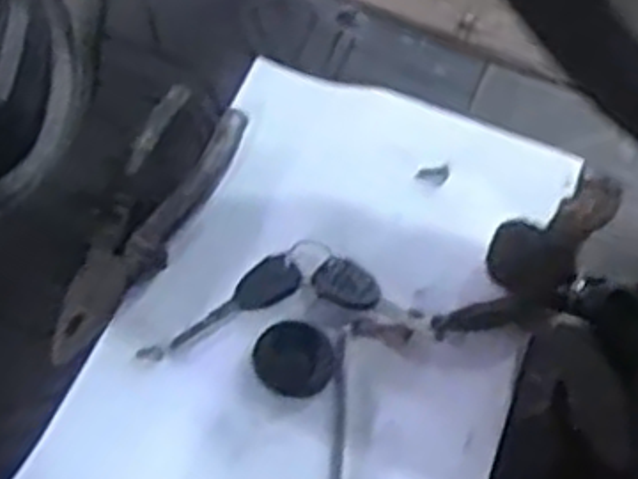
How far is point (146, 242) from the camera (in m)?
0.575
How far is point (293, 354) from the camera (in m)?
0.541
